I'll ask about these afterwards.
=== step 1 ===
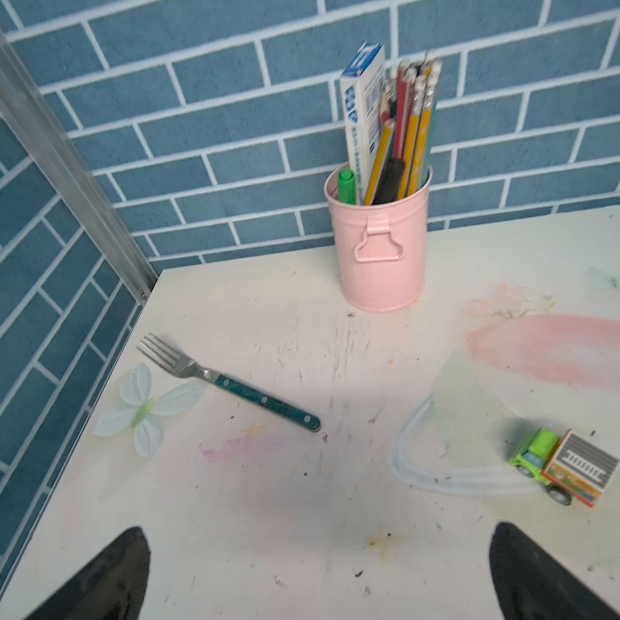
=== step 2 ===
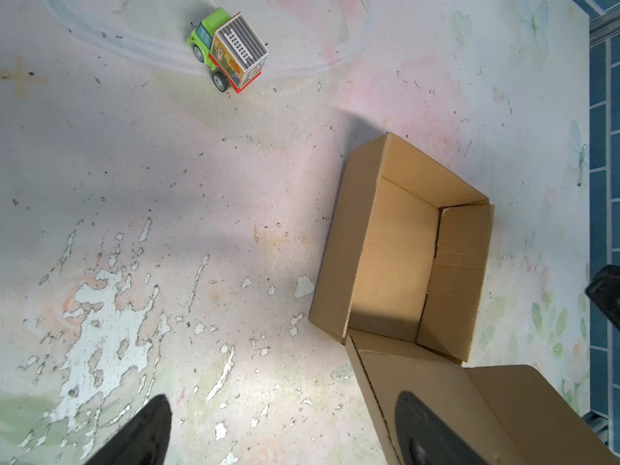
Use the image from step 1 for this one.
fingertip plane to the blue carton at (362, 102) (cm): 23
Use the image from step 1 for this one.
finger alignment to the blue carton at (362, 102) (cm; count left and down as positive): (-4, -12)
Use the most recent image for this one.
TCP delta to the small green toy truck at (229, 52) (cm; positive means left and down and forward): (+3, -12, +15)
